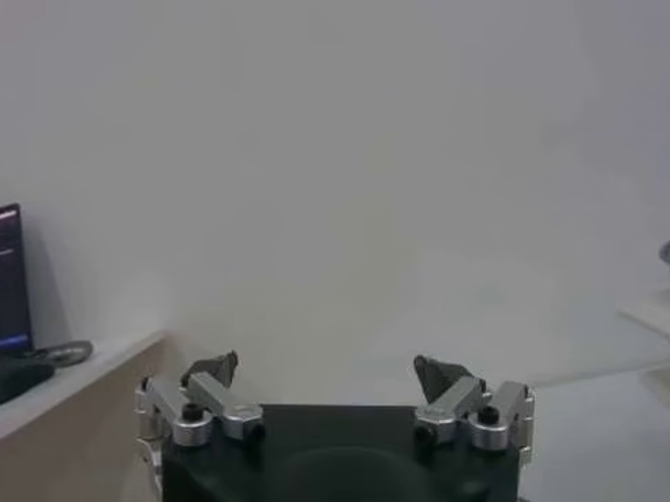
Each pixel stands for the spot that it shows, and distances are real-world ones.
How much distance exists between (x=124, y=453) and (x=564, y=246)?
31.12 inches

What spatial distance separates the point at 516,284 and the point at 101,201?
67.5cm

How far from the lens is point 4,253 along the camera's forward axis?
72.9cm

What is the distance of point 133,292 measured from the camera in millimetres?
739

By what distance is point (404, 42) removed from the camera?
0.660 meters

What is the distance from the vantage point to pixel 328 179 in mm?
686

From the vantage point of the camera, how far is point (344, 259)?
2.269 feet

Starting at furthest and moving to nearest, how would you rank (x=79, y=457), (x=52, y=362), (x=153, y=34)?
(x=79, y=457) → (x=153, y=34) → (x=52, y=362)

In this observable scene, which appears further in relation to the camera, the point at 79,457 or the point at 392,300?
the point at 79,457

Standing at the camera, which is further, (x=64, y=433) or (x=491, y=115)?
(x=64, y=433)

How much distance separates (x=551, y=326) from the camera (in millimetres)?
666

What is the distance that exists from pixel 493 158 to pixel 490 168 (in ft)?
0.046

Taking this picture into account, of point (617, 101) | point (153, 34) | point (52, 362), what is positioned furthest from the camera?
point (153, 34)

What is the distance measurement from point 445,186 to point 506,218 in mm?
100

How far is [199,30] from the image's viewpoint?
0.696 meters

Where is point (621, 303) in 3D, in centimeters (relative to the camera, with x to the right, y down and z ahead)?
(40.6, 7.5, 65.2)

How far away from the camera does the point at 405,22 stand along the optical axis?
0.658m

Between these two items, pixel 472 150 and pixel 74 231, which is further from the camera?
pixel 74 231

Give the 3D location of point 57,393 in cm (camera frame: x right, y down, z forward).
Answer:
(-31.3, 16.1, 48.5)

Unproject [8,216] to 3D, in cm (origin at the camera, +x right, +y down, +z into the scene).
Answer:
(-55.8, -6.0, 73.3)

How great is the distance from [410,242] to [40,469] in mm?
774

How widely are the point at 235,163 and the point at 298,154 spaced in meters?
0.102

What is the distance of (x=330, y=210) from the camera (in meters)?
0.689
